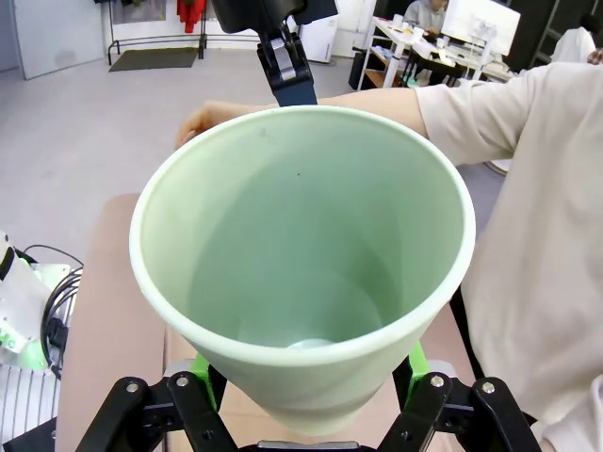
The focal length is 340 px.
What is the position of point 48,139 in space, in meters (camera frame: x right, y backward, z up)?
(-1.891, -1.938, 0.691)

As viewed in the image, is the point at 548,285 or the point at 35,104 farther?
the point at 35,104

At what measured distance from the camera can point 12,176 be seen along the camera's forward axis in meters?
1.662

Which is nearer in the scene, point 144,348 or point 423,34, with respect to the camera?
point 144,348

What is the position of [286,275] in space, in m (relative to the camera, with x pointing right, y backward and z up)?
(-0.009, -0.154, -0.019)

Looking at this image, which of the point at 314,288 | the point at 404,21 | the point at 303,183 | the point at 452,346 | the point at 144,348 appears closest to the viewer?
the point at 303,183

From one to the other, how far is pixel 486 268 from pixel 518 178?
0.149 m

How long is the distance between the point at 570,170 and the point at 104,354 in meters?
0.628

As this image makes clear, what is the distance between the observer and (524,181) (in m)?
0.389

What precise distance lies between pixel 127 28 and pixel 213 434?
3.976 m

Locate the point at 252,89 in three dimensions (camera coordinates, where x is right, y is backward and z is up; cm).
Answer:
(-45.5, -269.1, 121.6)

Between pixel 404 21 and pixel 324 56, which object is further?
pixel 324 56

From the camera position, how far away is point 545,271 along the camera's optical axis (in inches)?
13.71

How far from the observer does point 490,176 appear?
8.104 ft

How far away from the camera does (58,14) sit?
7.437 feet

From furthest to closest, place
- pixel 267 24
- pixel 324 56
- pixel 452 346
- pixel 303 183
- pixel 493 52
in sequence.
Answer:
pixel 324 56
pixel 493 52
pixel 452 346
pixel 267 24
pixel 303 183

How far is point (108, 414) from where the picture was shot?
7.5cm

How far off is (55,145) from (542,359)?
272.4 cm

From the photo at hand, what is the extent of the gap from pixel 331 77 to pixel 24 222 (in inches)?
113.70

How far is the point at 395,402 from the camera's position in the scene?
39.0 cm

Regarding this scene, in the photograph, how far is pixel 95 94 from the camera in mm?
2399

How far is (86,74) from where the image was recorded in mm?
2646

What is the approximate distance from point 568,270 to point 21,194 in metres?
2.446
